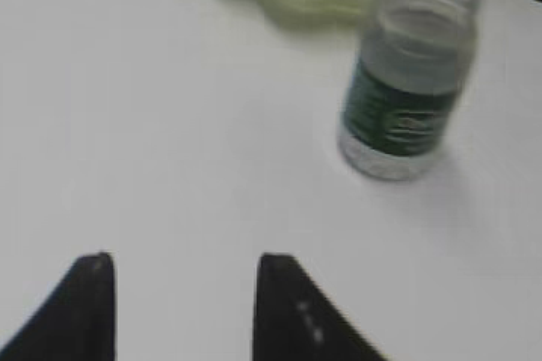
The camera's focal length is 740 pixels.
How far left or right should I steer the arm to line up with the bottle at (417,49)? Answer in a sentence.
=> Centering the tool tip on the bottle at (417,49) calls for a sideways translation of 12.2 cm to the right.
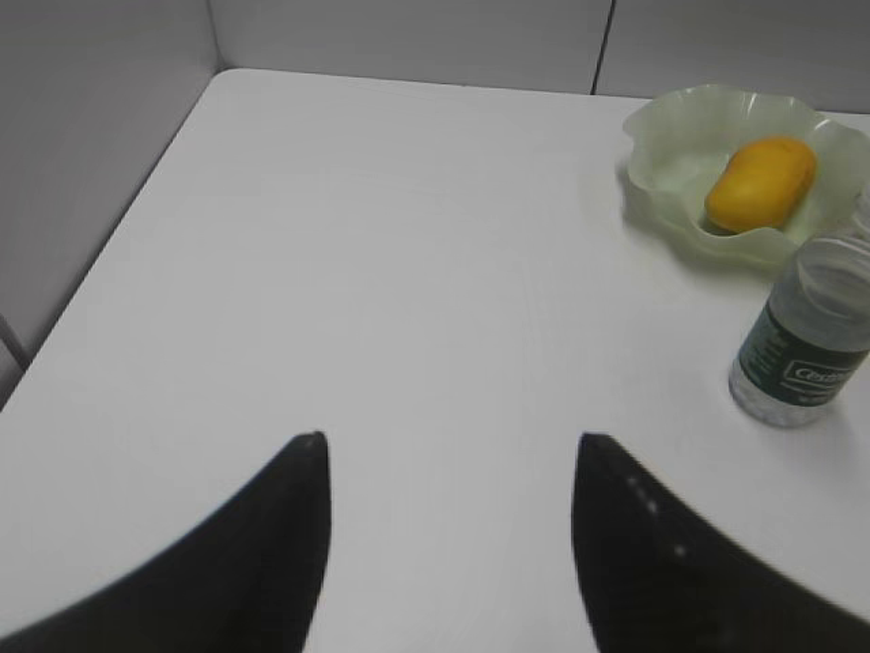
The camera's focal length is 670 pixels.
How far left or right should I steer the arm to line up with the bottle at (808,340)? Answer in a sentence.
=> Centering the tool tip on the bottle at (808,340) calls for a sideways translation of 20.1 cm to the right.
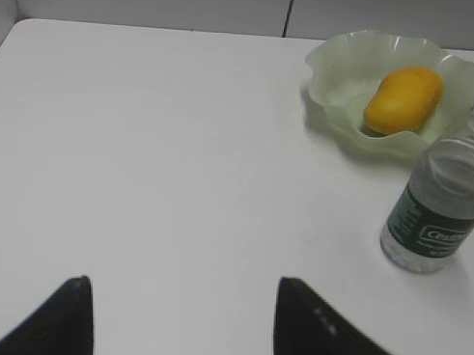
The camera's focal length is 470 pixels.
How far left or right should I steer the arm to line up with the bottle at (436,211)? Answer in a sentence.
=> Centering the tool tip on the bottle at (436,211) calls for a sideways translation of 20.1 cm to the right.
